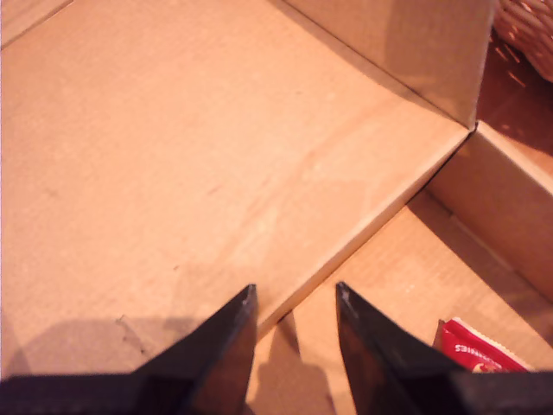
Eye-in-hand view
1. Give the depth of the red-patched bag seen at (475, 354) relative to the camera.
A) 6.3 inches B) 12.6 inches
A
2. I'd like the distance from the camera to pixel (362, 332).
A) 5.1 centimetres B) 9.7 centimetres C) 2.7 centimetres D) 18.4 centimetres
B
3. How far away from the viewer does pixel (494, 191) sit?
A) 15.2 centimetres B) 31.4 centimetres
A
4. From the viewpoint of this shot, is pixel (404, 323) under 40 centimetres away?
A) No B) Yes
B
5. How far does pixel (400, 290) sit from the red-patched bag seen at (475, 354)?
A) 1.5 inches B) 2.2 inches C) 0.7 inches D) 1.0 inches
A
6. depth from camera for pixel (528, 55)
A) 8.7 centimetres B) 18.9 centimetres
B
